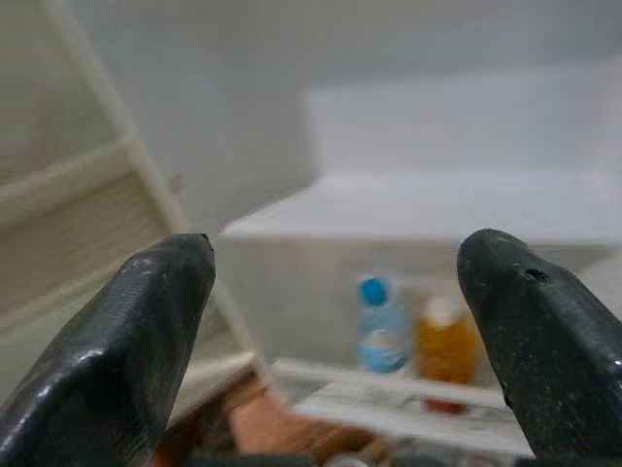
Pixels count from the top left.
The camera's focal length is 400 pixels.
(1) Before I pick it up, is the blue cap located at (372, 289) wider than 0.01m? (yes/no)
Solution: yes
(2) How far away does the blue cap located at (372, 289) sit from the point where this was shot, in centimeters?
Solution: 41.3cm
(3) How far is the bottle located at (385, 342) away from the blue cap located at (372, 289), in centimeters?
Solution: 6.5cm
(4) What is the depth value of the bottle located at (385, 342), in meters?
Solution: 0.430m
